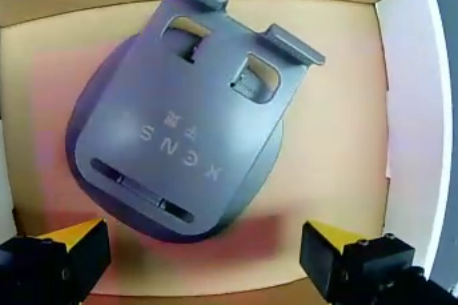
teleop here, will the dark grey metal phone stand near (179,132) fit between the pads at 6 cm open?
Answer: No
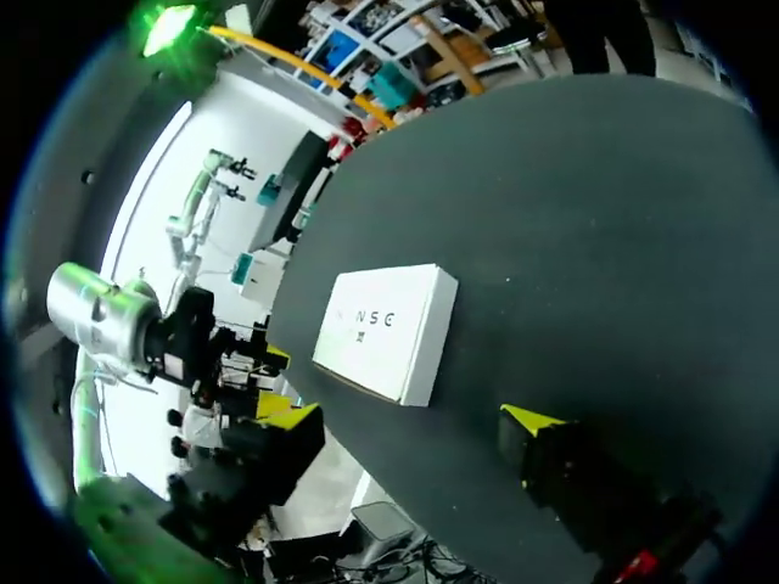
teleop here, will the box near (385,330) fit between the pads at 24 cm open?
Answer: Yes
